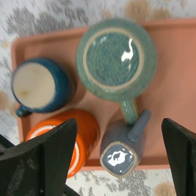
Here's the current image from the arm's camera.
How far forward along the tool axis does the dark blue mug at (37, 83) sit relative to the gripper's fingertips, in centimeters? approximately 9.0 cm
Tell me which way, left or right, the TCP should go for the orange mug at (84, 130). left
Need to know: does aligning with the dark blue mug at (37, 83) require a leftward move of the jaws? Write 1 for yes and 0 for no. 1
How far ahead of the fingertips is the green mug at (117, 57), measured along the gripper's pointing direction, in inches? approximately 3.5 in
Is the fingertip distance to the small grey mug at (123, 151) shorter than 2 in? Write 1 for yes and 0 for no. 0
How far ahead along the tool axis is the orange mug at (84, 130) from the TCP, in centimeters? approximately 3.7 cm
